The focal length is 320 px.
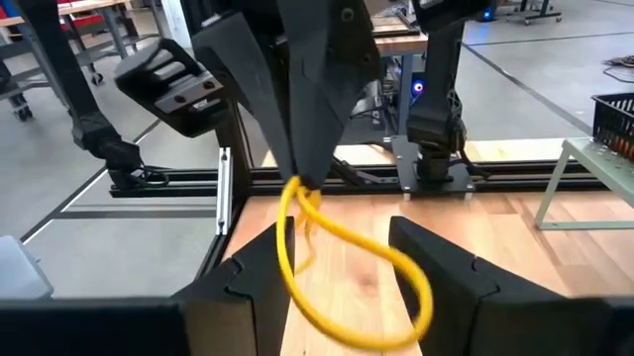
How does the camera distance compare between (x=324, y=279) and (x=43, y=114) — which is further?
(x=43, y=114)

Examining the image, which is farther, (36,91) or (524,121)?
(36,91)

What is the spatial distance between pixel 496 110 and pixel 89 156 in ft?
11.329

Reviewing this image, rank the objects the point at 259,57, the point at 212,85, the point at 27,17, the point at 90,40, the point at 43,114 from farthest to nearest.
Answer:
the point at 90,40, the point at 43,114, the point at 27,17, the point at 212,85, the point at 259,57

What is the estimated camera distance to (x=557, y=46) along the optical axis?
4000 mm

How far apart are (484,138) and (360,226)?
216.9 centimetres

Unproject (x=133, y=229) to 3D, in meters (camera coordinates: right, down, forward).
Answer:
(-1.061, 0.310, 1.864)

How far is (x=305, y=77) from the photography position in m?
0.120

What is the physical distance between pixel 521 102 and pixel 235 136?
2.983m

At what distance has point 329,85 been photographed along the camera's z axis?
12.7 centimetres

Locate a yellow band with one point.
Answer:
(341, 259)

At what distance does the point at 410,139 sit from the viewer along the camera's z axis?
0.550 metres

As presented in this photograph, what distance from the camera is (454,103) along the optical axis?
19.67 inches

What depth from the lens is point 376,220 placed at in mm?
543

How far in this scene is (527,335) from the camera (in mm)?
48

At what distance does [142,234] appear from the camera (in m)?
1.815

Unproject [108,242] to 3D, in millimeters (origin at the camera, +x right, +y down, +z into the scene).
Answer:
(-1156, 370, 1786)
